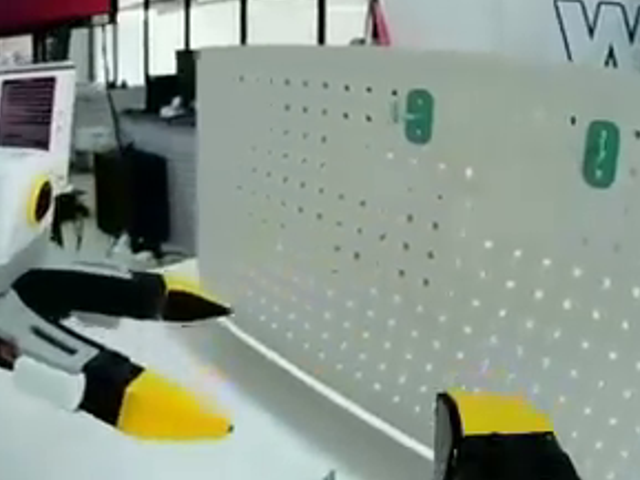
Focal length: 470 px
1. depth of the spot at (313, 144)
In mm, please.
Approx. 455 millimeters.
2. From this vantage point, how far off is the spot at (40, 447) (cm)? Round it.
Approx. 37 centimeters.
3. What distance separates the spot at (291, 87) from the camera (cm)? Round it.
Approx. 45 centimeters.
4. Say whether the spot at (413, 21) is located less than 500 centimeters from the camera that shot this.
Yes.
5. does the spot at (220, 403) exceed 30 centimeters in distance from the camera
Yes.
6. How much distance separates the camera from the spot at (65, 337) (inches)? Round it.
Approx. 8 inches.
